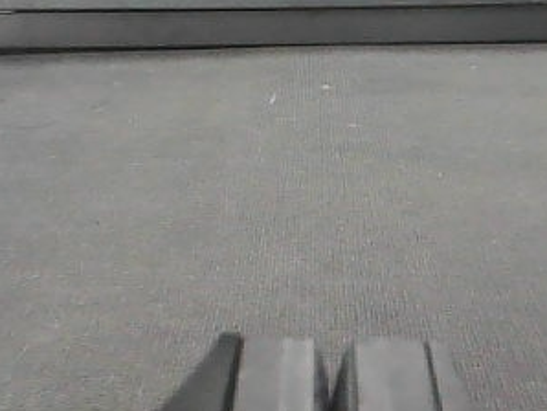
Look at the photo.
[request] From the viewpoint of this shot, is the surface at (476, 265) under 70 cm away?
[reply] yes
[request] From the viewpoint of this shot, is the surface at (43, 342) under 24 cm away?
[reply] no
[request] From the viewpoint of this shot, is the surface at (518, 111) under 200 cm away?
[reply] yes
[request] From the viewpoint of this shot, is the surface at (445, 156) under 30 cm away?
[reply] no
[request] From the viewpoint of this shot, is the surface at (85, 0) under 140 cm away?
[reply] yes
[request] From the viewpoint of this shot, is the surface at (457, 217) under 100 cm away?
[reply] yes
